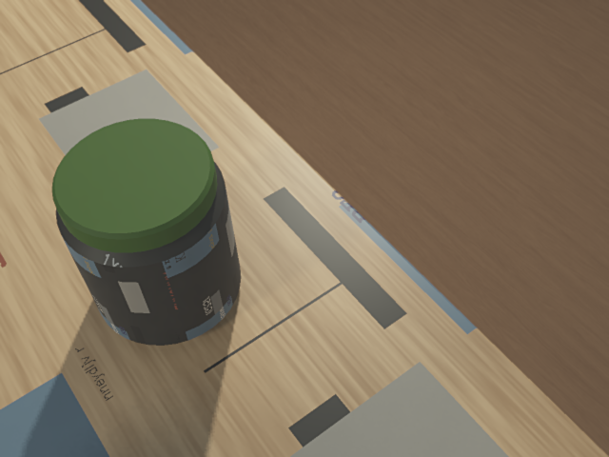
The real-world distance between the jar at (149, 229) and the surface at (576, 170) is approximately 60.8 inches.
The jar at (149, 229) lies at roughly 13.1 inches from the camera.
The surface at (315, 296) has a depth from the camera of 17.0 inches.
